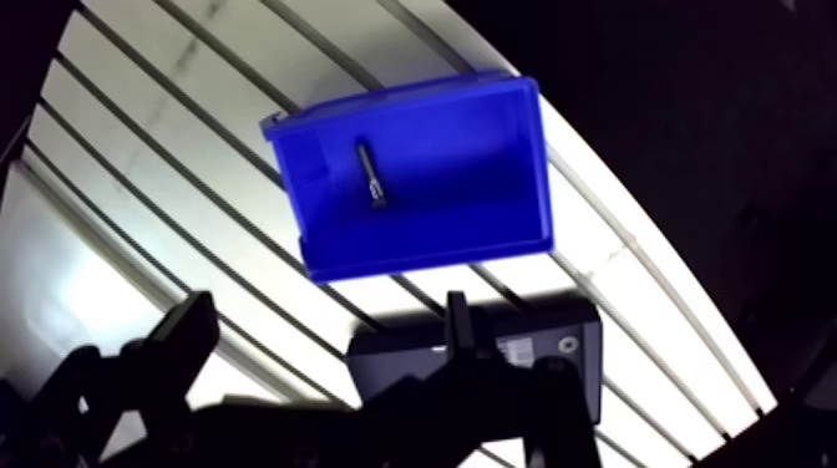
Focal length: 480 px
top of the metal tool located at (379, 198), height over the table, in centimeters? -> 1.5 centimeters
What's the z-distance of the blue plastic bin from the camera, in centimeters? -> 33.0 centimeters
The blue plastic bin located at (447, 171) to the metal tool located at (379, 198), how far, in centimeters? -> 5.1 centimeters
